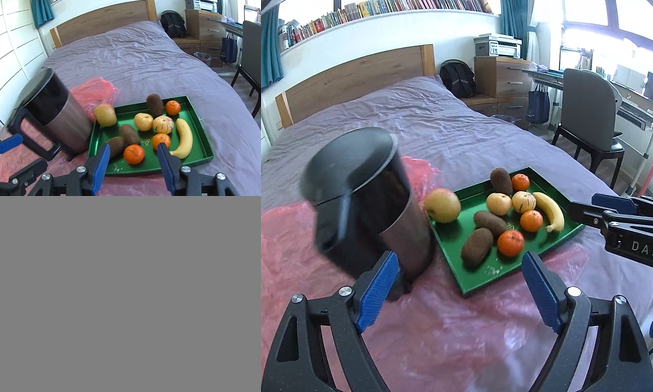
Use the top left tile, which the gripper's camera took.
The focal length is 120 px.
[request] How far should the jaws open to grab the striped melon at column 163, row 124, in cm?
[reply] 5.3 centimetres.
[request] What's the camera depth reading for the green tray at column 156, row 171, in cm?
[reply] 23.3 centimetres.
